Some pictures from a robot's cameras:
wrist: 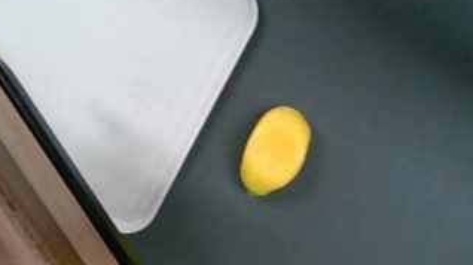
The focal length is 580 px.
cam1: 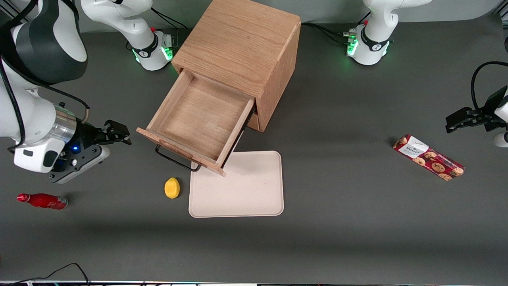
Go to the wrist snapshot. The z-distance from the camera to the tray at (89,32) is 55.2 cm.
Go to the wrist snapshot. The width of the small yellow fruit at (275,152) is 5.7 cm.
